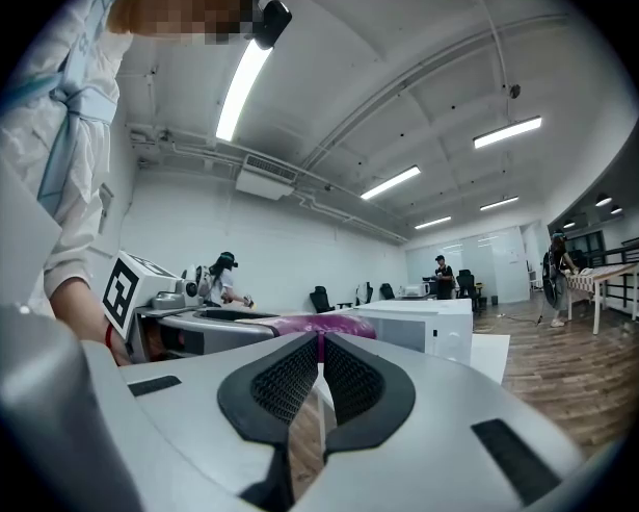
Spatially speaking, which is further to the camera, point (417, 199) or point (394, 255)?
point (394, 255)

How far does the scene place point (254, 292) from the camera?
2615 mm

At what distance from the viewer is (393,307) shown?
561 millimetres

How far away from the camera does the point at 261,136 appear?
83.61 inches

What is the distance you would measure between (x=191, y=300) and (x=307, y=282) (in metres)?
3.19

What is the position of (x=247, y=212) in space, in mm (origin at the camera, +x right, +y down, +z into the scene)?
(-1362, -816, 2773)

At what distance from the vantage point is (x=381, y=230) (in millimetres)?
4778

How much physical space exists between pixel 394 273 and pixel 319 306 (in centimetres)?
359.9

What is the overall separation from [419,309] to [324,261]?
10.498 feet

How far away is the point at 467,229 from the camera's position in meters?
4.36

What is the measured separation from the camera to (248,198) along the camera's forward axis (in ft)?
9.26

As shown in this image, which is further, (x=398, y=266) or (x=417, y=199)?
(x=398, y=266)

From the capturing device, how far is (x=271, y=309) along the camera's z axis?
108.07 inches

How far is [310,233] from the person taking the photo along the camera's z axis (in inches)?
139.52

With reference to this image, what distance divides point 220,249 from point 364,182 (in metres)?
3.60

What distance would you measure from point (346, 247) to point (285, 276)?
6.272ft

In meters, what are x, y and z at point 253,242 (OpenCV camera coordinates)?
(-1.223, -0.237, 2.756)

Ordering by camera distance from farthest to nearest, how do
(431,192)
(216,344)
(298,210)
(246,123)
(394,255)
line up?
(394,255) > (431,192) > (298,210) > (246,123) > (216,344)

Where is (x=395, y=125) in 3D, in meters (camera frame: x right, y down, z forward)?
(1.332, -2.291, 2.114)

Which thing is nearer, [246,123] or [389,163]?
[246,123]

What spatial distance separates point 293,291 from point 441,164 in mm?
4561

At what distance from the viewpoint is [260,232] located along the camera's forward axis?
287.0 cm

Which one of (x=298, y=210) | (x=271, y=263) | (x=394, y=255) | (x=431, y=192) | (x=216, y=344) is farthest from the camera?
(x=394, y=255)
